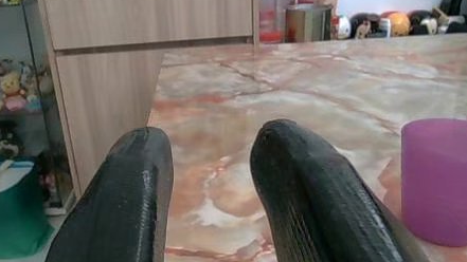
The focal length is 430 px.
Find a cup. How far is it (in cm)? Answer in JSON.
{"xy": [456, 179], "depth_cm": 29.4}
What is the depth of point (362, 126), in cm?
54.4
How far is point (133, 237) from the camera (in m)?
0.06
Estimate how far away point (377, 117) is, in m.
0.57
